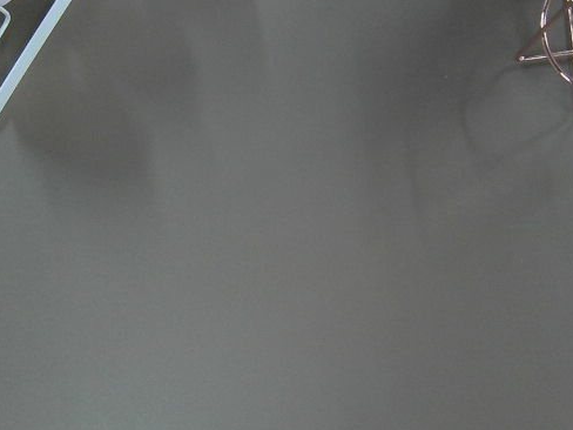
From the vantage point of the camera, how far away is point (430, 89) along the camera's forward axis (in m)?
0.390

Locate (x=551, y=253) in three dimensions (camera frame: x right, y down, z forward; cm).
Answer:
(18.6, 2.7, 38.0)

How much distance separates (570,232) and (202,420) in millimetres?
299

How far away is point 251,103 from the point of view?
40.4 centimetres

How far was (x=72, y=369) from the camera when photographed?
0.420 metres

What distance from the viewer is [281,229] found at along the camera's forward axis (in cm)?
40.2

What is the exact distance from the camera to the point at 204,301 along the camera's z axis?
0.408m

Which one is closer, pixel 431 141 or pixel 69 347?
pixel 431 141

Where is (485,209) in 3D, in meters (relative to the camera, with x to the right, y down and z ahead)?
(0.141, -0.004, 0.385)

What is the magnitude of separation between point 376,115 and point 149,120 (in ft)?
0.553

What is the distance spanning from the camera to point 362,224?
1.296 ft

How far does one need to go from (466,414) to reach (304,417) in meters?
0.116

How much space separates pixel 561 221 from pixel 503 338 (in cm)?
9.2

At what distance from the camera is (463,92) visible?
0.387 meters

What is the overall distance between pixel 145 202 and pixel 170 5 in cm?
14.9

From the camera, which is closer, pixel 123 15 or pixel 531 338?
pixel 531 338

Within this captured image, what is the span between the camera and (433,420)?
1.278ft

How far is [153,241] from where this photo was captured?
1.353ft

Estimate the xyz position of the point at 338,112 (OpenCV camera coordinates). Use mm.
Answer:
(38, -75, 397)

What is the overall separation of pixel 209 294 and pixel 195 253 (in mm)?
32

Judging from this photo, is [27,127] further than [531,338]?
Yes
